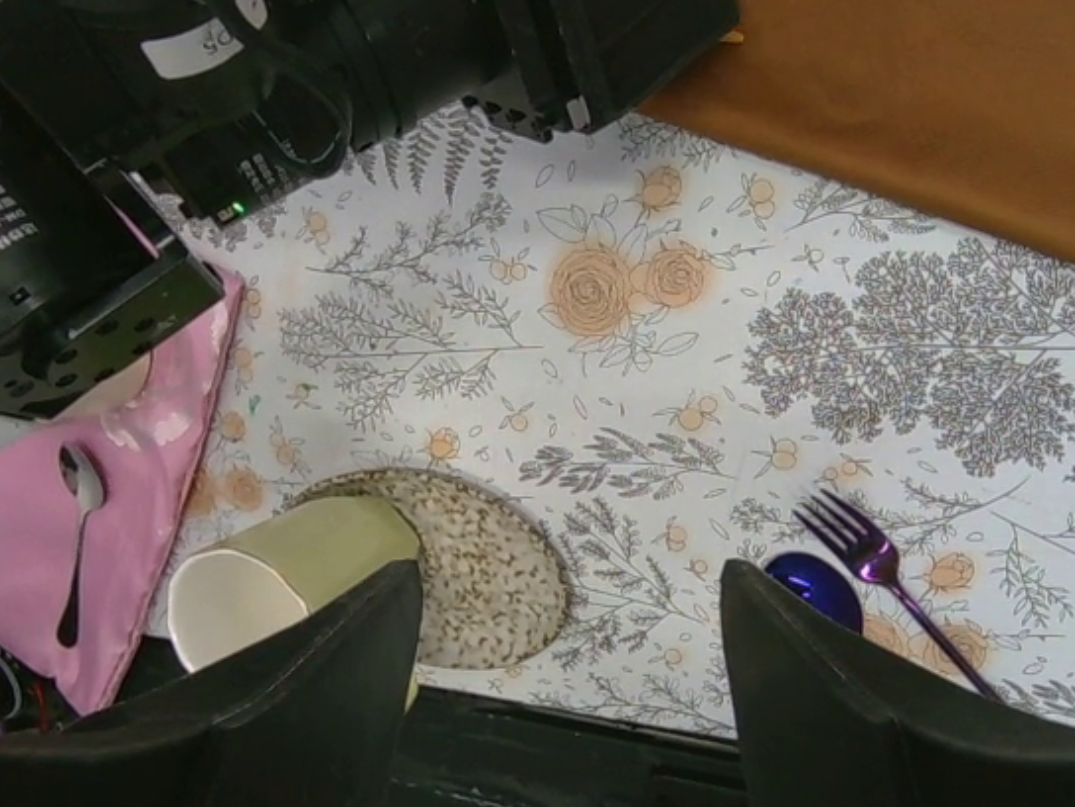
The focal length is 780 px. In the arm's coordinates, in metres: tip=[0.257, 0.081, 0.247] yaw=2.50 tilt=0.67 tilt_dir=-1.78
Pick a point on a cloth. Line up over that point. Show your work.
Cloth: pixel (1038, 121)
Going straight down, the gripper lands at: (733, 389)
Gap right in the picture ~ 0.112 m
Gap up in the picture ~ 0.111 m
Picture right, in the arm's axes = (cos(yaw), sin(yaw)) = (cos(2.50), sin(2.50)) = (-0.801, 0.598)
Picture up, in the arm's axes = (-sin(yaw), cos(yaw)) = (-0.598, -0.801)
Move = gap right * picture right + gap up * picture up = 0.112 * (-0.801, 0.598) + 0.111 * (-0.598, -0.801) = (-0.156, -0.022) m
New position = tip + move = (0.257, 0.081) + (-0.156, -0.022) = (0.101, 0.059) m
Distance to move = sqrt((-0.156)**2 + (-0.022)**2) = 0.158 m
Lined up before moving (within 0.02 m)? 0.158 >= 0.02, so no
